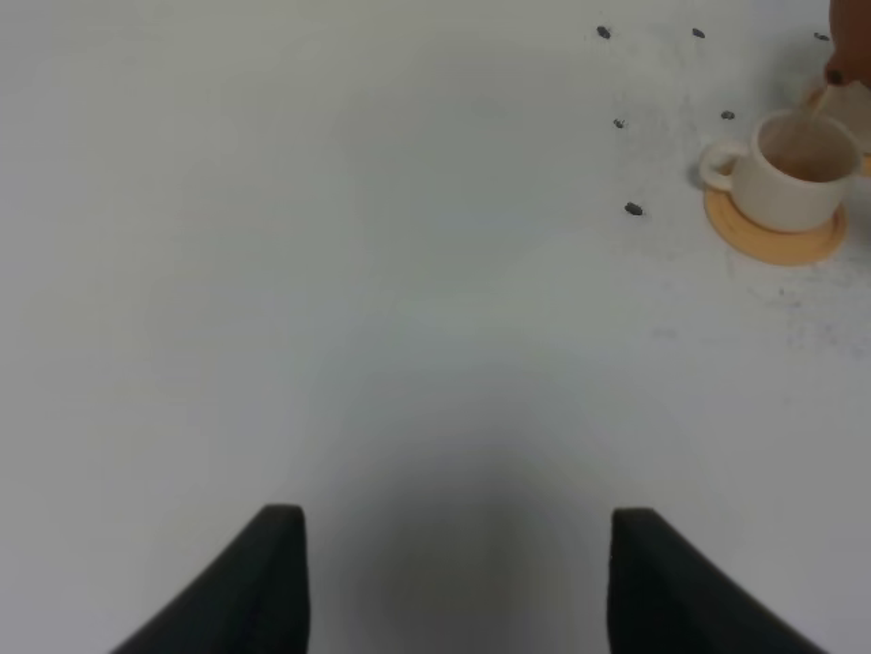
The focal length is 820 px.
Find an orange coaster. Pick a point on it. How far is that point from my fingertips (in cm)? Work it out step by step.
Where the fingertips would meet: pixel (465, 533), depth ≈ 12.4 cm
Orange coaster: pixel (776, 236), depth ≈ 42.6 cm
Ahead = object depth − fingertip depth = 42.6 − 12.4 = 30.2 cm
Right of the fingertips ≈ 16.7 cm
Down from the fingertips ≈ -7.9 cm
Total distance = √(ahead² + right² + down²) = √(30.2² + 16.7² + (-7.9)²) = 35.4 cm
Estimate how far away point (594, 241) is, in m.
0.424
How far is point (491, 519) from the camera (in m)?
0.343
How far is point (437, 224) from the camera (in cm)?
42.3
